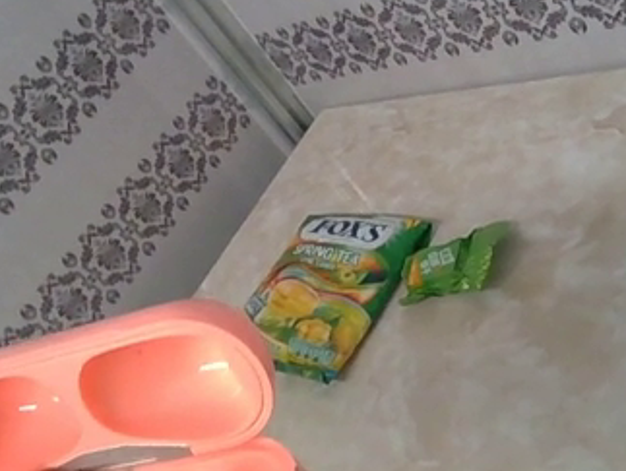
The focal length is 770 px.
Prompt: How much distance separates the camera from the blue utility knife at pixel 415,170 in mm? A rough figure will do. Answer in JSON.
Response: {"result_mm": null}

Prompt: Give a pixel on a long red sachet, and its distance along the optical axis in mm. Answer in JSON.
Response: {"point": null, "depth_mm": null}

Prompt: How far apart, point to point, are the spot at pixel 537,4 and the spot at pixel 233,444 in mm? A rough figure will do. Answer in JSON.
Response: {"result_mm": 538}

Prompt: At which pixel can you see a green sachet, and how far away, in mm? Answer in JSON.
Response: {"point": [456, 262], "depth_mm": 509}

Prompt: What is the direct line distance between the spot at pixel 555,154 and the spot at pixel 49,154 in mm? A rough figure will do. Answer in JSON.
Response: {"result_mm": 441}

